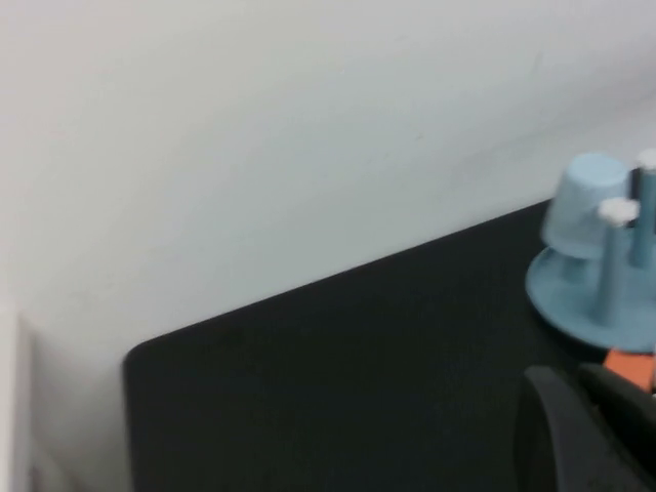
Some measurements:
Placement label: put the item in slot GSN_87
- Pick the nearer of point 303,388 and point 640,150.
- Point 303,388
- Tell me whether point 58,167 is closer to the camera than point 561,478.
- No
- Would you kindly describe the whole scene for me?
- A black surface with a rounded corner sits against a plain, pale wall. On the right is a light blue holder with upright posts with white tips and an upside-down cup, and part of a dark gripper shows at the lower right near an orange object.
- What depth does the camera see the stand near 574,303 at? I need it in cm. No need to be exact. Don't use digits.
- Sixty-three centimetres
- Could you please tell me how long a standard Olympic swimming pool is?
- A standard Olympic swimming pool is 50 metres long.
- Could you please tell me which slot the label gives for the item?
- Slot GSN_87
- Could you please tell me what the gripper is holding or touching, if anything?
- An orange object is right by the dark gripper at the lower right, but it isn't clear whether the gripper is holding or touching it.
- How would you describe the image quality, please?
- Slightly blurry and soft
